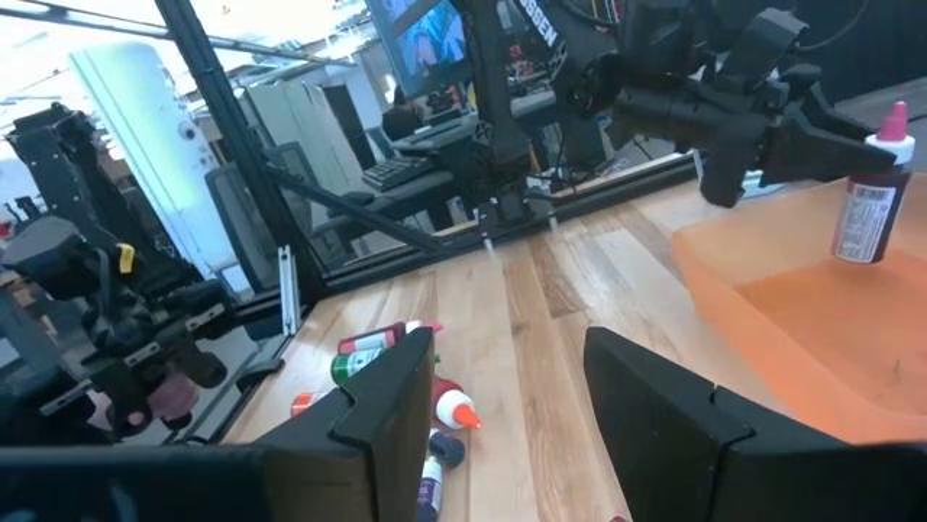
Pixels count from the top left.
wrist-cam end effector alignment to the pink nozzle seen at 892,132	Right by 29.2 cm and up by 2.7 cm.
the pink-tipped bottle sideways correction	Right by 28.7 cm.
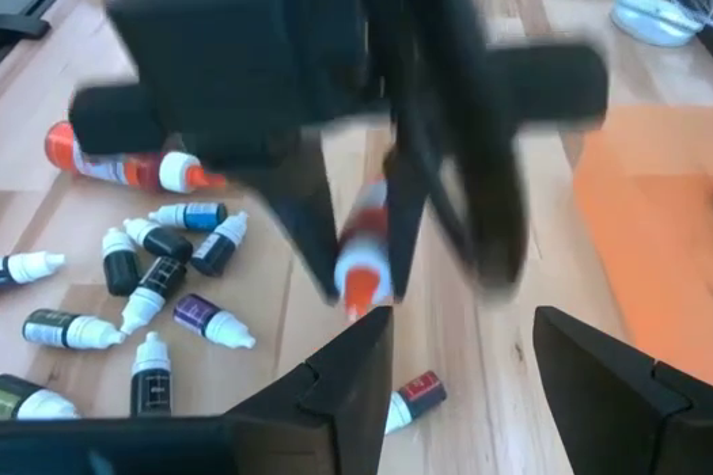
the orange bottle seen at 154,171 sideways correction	Left by 19.2 cm.
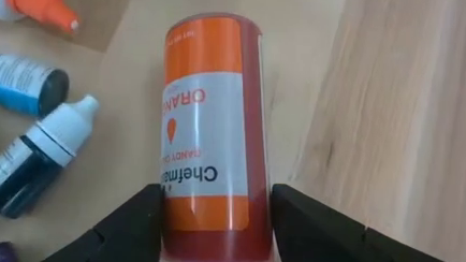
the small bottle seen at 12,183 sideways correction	Left by 6.5 cm.
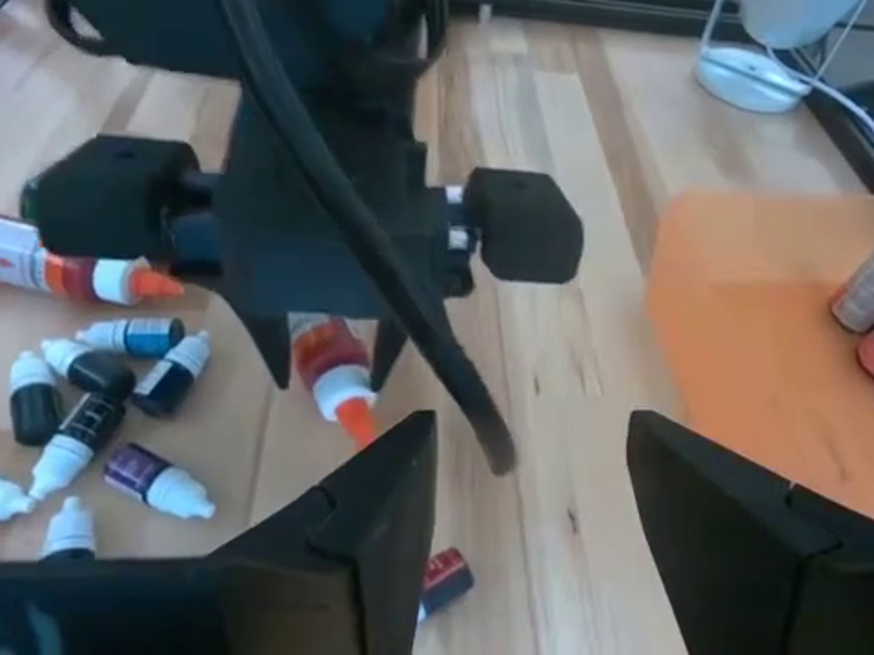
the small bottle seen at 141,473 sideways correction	Left by 15.2 cm.
